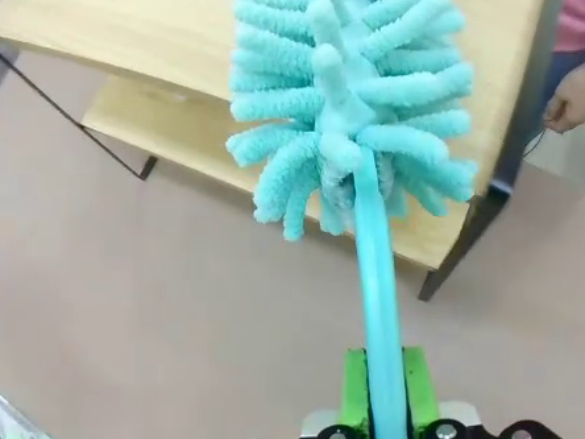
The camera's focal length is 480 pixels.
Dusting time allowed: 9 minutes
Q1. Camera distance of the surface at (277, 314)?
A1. Around 52.2cm

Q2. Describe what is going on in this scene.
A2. A gripper with green jaws is holding a teal fluffy duster by its handle. Behind it is a piece of furniture with light wood boards and a dark frame, standing on a plain floor. Part of a person, including a hand, can be seen at the right edge.

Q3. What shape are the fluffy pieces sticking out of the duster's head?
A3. Finger-like, with rounded ends

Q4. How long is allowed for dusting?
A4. 9 minutes

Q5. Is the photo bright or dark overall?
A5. The photo is bright overall.

